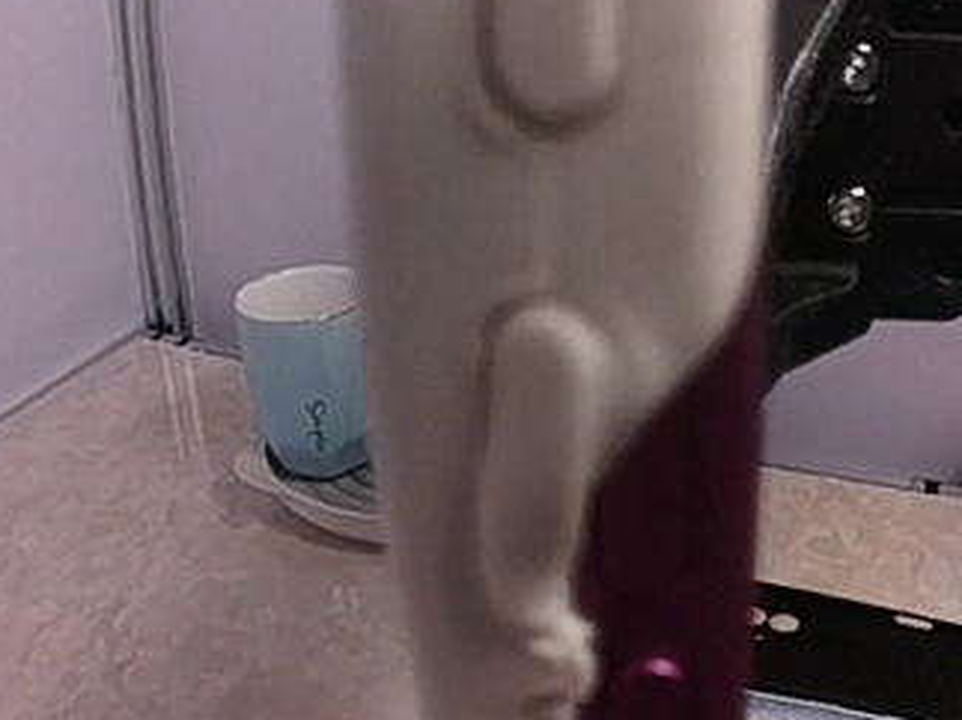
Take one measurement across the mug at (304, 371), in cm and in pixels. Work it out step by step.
True size ~ 12.5 cm
Endpoints: (295, 269), (314, 476)
Apparent size = sqrt((314 - 295)**2 + (476 - 269)**2) = 208 px
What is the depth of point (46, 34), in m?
0.708
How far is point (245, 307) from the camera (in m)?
0.587
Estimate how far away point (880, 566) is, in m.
0.561
